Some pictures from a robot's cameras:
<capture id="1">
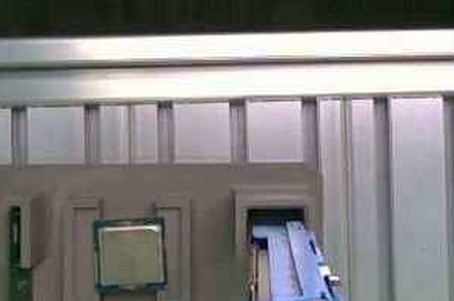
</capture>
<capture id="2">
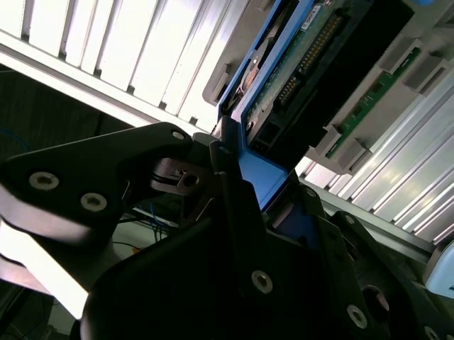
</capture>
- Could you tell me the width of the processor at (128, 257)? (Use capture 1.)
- 4 centimetres.
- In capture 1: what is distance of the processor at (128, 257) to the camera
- 31 centimetres.
